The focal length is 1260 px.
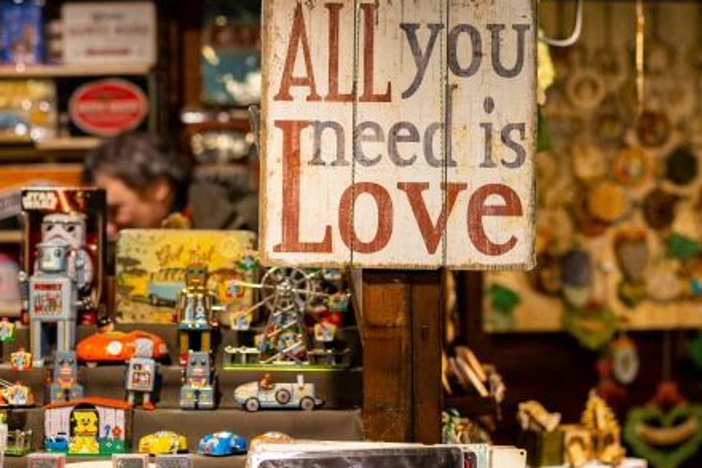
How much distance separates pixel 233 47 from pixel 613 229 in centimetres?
212

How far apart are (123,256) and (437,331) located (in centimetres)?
131

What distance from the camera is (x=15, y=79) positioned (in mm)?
6164

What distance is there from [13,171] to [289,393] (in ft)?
9.45

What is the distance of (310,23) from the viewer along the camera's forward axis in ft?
10.4

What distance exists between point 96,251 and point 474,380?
4.75 ft

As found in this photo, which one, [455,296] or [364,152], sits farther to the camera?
[455,296]

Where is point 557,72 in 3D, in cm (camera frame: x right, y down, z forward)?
(103, -80, 624)

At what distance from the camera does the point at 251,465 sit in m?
3.16

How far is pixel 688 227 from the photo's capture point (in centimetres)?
642

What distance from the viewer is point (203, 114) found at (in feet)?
20.2

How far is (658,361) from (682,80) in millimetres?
1462

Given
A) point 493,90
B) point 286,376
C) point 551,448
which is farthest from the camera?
point 551,448

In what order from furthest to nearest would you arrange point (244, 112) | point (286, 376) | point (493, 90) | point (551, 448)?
point (244, 112) > point (551, 448) > point (286, 376) > point (493, 90)

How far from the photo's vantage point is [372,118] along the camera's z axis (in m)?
3.18

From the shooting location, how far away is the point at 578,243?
6.35m

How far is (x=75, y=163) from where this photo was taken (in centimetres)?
625

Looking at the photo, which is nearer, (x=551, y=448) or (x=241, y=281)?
(x=241, y=281)

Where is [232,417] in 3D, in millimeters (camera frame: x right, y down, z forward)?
(-354, 546, 3771)

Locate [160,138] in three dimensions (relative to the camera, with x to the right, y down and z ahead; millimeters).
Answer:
(-847, -426, 5574)

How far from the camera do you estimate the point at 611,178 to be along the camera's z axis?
634cm

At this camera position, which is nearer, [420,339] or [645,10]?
[420,339]

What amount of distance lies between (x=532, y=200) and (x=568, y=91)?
3198 millimetres
